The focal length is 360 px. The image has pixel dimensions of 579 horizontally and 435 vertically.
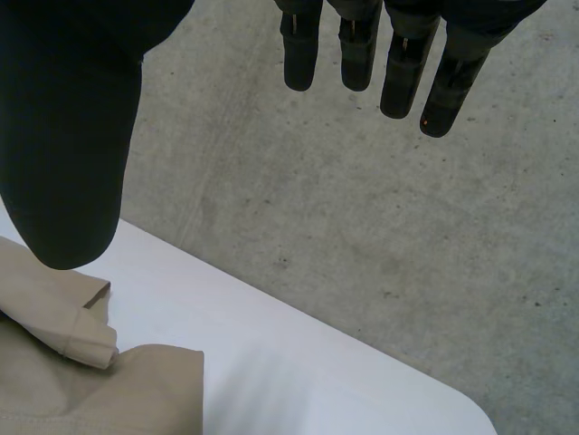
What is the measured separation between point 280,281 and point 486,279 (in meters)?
0.373

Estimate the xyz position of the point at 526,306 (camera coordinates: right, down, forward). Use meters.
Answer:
(0.418, 0.160, 0.615)

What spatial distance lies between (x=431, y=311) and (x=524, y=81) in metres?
0.416

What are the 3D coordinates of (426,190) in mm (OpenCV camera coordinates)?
(245, -41, 622)

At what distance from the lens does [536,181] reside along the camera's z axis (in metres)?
0.578

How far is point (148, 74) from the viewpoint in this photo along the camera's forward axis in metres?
0.700

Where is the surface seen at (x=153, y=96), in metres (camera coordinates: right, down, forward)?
(-0.263, -0.234, 0.703)

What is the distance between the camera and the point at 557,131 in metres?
0.560

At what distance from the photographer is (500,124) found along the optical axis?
578 millimetres

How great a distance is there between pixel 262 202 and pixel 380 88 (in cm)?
29.4

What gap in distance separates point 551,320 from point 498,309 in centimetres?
8.4

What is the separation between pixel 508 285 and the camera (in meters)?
0.616

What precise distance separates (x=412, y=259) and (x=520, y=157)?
24.4 cm

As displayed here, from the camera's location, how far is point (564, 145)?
561 millimetres

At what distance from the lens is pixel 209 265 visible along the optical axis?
71.9 cm

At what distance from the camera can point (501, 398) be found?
0.649 m

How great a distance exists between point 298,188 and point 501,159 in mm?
347

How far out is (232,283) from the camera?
69.0 centimetres
